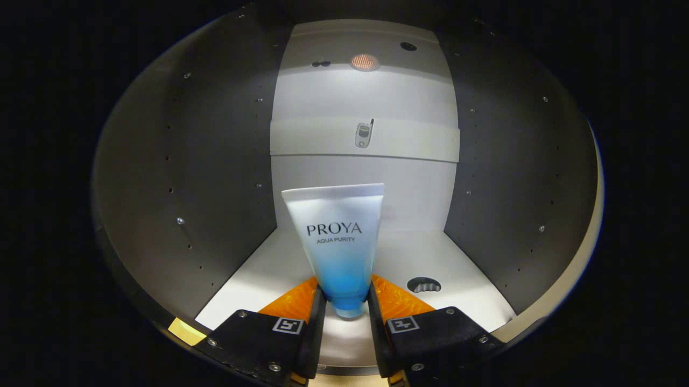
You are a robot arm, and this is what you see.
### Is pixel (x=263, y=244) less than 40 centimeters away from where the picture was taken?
Yep.

